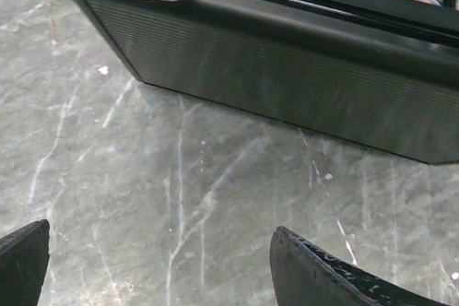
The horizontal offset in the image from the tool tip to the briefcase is 12 cm to the right.
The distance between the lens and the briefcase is 18 cm.
